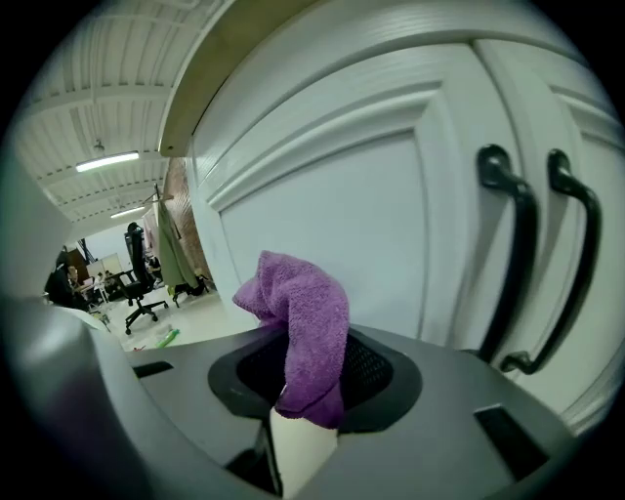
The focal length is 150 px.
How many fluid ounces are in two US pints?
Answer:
There are 32 US fluid ounces in two US pints.
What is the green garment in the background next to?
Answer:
The green garment is hanging next to a black office chair.
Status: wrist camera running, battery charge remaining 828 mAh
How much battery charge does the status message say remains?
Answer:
The status message says 828 mAh remains.
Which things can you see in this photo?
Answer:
A purple cloth, white cabinet doors, black handles, a gripper, an office chair, hanging clothes and ceiling lights.
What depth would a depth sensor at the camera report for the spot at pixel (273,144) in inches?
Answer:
The spot at pixel (273,144) appears at a camera distance of 3.1 in.
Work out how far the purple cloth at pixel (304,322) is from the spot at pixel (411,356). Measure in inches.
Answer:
The segment joining the purple cloth at pixel (304,322) and the spot at pixel (411,356) has a length of 2.2 in.
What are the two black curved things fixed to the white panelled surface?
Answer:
They are door handles.
